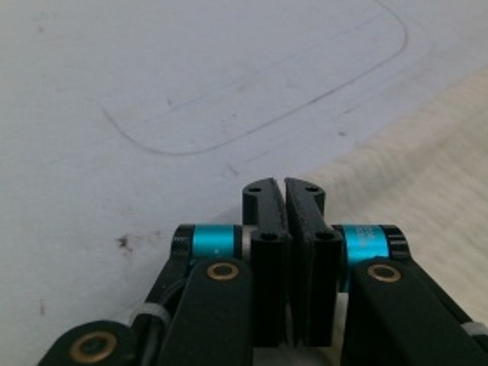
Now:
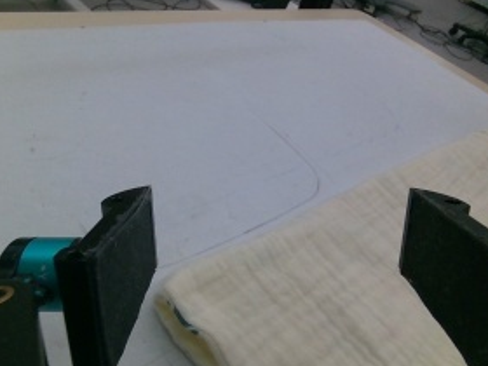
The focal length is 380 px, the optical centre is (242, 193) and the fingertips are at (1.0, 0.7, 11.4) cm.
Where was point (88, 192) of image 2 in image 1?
[109, 71]
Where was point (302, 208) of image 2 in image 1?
[386, 67]
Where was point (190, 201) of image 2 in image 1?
[236, 71]
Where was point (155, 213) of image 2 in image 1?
[194, 90]
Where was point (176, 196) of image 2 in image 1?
[218, 66]
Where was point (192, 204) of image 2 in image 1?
[239, 75]
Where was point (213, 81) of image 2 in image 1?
out of view
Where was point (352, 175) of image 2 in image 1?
[455, 21]
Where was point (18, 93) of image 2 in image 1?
out of view
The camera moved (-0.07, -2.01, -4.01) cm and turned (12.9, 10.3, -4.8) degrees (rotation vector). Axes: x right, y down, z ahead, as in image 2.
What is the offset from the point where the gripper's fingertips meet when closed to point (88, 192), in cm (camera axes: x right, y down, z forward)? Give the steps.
Same point in image 1: (109, 71)
Lens distortion: small
With the camera's turn undone = (109, 71) rotated by (-12.9, -10.3, 4.8) degrees = (43, 141)
Shift in y = 141 - 192 = -51 px
Pixels from centre = 141 - 193 = -52 px
Depth = (focal length * move down - pixels from centre * move ahead) / shift = (380 * (-2.01) - (-52) * (-4.01)) / (-51) = (-763.8 - 208.52) / (-51) = -972.32 / (-51) = 19.1 cm
Right of the camera = (x - centre x) * depth / focal length = (88 - 242) * 19.1 / 380 = -7.7 cm
Down from the camera = (y - centre y) * depth / focal length = (192 - 193) * 19.1 / 380 = -0.1 cm
From the fingertips = (right, down, depth) - fingertips = (-7.7, -0.1, 19.1) - (1.0, 0.7, 11.4) = (-8.7, -0.8, 7.7) cm
Between the fingers? no
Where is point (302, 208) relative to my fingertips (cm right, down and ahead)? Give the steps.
Same point in image 1: (386, 67)
Lens distortion: small
With the camera's turn undone = (386, 67) rotated by (-12.9, -10.3, 4.8) degrees = (313, 169)
Shift in y = 169 - 208 = -39 px
Pixels from centre = 169 - 193 = -24 px
Depth = (focal length * move down - pixels from centre * move ahead) / shift = (380 * (-2.01) - (-24) * (-4.01)) / (-39) = (-763.8 - 96.24) / (-39) = -860.04 / (-39) = 22.1 cm
Right of the camera = (x - centre x) * depth / focal length = (302 - 242) * 22.1 / 380 = 3.5 cm
Down from the camera = (y - centre y) * depth / focal length = (208 - 193) * 22.1 / 380 = 0.9 cm
From the fingertips = (right, down, depth) - fingertips = (3.5, 0.9, 22.1) - (1.0, 0.7, 11.4) = (2.5, 0.2, 10.7) cm
Between the fingers? no
